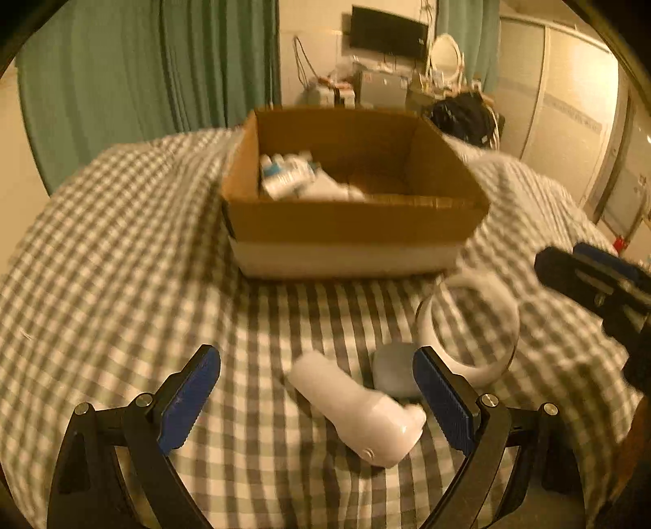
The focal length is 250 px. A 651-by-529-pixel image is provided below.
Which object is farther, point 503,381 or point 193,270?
point 193,270

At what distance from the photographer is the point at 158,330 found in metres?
0.14

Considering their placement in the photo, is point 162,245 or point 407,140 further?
point 407,140

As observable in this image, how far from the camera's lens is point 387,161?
31.5 centimetres

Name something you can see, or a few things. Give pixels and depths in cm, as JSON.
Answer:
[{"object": "white bottle", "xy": [362, 411], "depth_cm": 12.3}, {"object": "small grey pouch", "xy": [393, 368], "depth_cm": 18.1}, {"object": "white tape roll", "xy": [468, 326], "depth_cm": 19.6}, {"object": "open cardboard box", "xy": [346, 220], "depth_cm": 16.4}]

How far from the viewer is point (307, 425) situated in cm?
14.9

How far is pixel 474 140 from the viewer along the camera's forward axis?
0.98 meters

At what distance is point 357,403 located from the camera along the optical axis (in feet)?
0.42

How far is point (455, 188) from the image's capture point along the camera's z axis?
0.22 metres

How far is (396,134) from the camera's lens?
0.28m

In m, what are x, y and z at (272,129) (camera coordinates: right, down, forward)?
(-0.053, -0.181, 0.263)

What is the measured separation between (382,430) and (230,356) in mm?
116

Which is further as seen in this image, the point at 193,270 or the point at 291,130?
the point at 291,130

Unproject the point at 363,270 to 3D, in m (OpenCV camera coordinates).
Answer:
(0.041, -0.006, 0.215)

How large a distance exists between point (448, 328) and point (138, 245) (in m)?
0.31

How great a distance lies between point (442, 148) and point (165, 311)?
0.32 meters

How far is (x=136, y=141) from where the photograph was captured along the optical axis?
0.90 meters

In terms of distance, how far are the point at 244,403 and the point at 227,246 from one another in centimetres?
14.6
